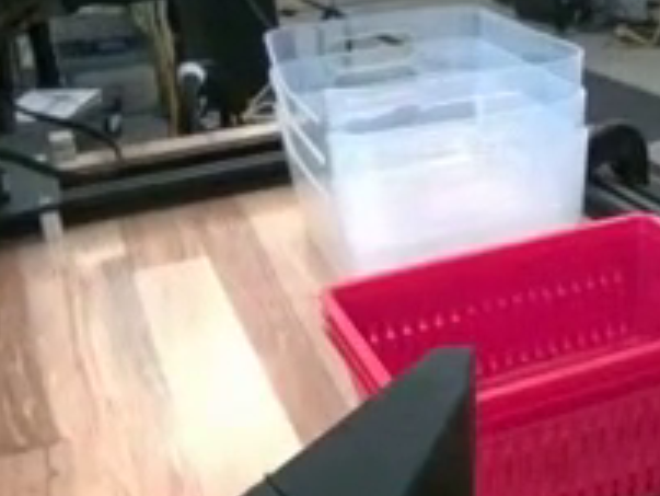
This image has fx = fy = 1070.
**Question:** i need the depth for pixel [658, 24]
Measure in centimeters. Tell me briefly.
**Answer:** From the viewpoint of this photo, pixel [658, 24] is 495.9 centimeters away.

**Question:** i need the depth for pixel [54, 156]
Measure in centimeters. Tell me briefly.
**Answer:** From the viewpoint of this photo, pixel [54, 156] is 86.3 centimeters away.

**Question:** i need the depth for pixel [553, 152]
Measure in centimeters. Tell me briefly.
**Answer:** From the viewpoint of this photo, pixel [553, 152] is 55.4 centimeters away.

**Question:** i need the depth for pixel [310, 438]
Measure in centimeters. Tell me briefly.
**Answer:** From the viewpoint of this photo, pixel [310, 438] is 46.7 centimeters away.

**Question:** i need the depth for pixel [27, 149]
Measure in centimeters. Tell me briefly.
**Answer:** From the viewpoint of this photo, pixel [27, 149] is 83.2 centimeters away.

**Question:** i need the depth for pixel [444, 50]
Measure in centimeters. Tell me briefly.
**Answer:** From the viewpoint of this photo, pixel [444, 50] is 71.4 centimeters away.

